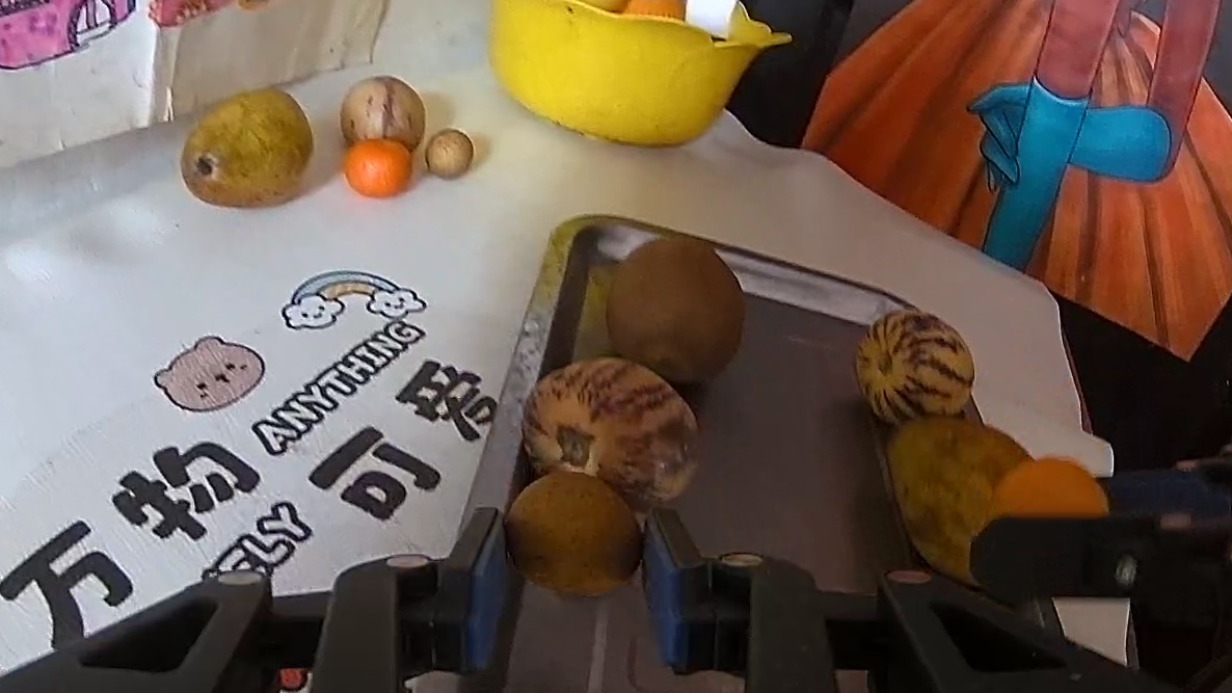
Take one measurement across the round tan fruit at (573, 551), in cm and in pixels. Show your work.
Physical size ≈ 2.5 cm
Edge pixels: (573, 473), (573, 594)
Apparent size = 594 - 473 = 121 px
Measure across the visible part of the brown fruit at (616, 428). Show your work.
Physical size ≈ 5.2 cm
Edge pixels: (530, 397), (696, 457)
Apparent size = sqrt((696 - 530)^2 + (457 - 397)^2) = 177 px
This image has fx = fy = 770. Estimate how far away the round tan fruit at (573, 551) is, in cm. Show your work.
Distance = focal length * physical size / apparent size = 770 * 2.5 / 121 = 15.9 cm
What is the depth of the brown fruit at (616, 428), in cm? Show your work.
Distance = focal length * physical size / apparent size = 770 * 5.2 / 177 = 22.6 cm
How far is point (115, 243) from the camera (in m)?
0.288
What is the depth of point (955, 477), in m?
0.232
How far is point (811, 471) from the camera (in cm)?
28.5
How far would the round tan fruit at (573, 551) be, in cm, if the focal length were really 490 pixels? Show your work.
Distance = focal length * physical size / apparent size = 490 * 2.5 / 121 = 10.1 cm
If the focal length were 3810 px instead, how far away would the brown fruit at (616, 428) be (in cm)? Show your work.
Distance = focal length * physical size / apparent size = 3810 * 5.2 / 177 = 111.9 cm
